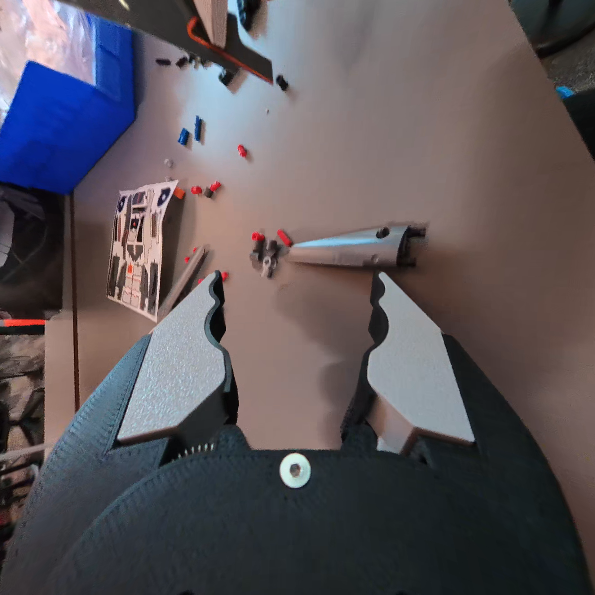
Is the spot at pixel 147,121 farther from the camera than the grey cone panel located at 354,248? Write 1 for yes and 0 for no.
1

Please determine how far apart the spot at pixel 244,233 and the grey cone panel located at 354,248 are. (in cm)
Around 10.8 cm, point to point.

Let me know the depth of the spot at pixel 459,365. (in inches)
The spot at pixel 459,365 sits about 3.0 in away.

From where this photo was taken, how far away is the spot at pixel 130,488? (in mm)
Somewhere near 49 mm.

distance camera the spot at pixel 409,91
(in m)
Roughly 0.148 m.

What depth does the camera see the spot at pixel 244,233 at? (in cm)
I'd estimate 21.6 cm.

